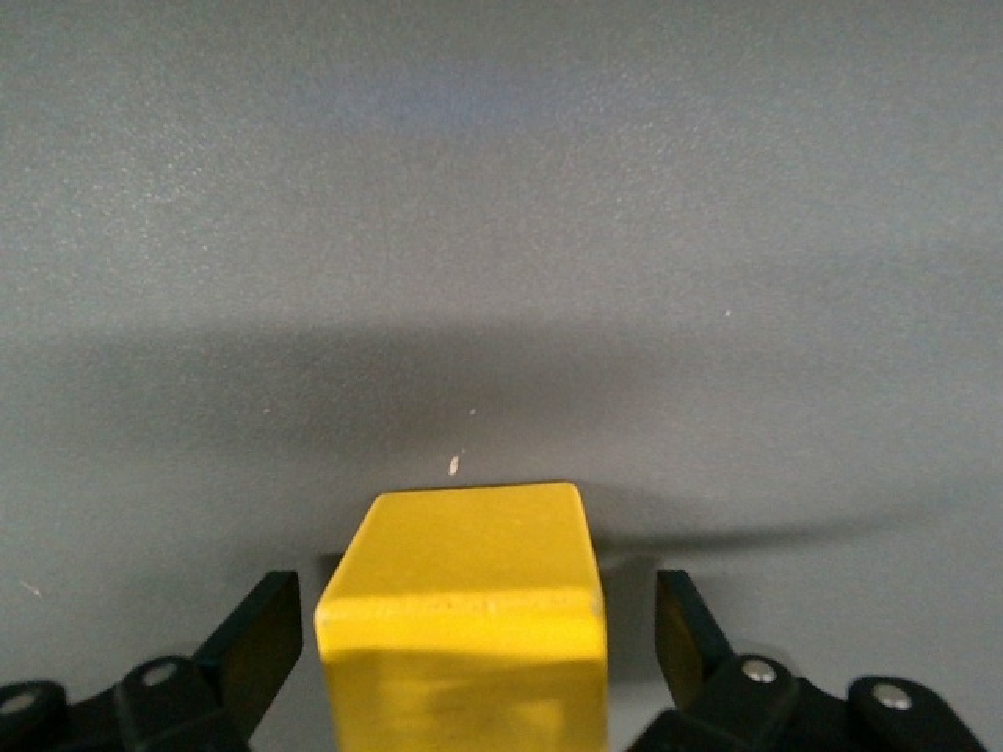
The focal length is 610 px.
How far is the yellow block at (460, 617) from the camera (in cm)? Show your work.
Real span ≈ 4.7 cm
Opposite edges: (315, 617), (602, 617)
Span in pixels = 602 − 315 = 287 px
Depth = focal length × real span ÷ span in pixels = 610 × 4.7 ÷ 287 = 10.0 cm
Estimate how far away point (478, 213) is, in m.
0.135
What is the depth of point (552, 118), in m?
0.131
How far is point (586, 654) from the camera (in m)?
0.099
